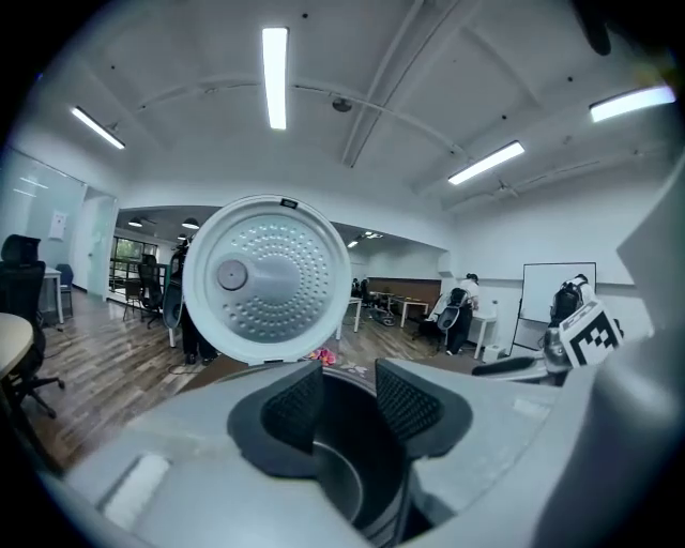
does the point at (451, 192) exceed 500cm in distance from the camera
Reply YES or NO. NO.
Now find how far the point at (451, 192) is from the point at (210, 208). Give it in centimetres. 491.2cm.
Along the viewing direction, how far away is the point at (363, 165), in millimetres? 2798mm.
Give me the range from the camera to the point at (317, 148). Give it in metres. 2.547m.
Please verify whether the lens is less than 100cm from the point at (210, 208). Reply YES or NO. NO.
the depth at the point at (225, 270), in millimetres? 192mm.
